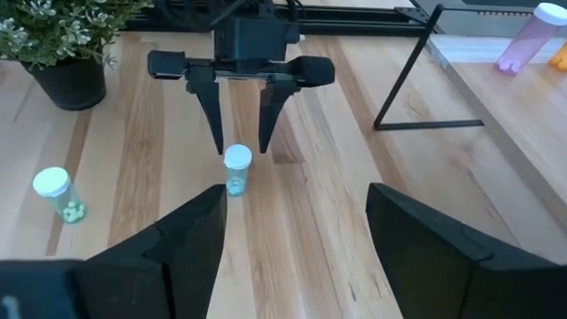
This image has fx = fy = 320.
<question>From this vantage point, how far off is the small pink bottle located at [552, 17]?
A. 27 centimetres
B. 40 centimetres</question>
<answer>A</answer>
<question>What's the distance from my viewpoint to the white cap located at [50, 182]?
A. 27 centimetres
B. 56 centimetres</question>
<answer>A</answer>
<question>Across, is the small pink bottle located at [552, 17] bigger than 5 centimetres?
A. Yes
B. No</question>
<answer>B</answer>
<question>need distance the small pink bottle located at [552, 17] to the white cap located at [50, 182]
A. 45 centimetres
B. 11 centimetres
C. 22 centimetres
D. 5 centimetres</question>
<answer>A</answer>
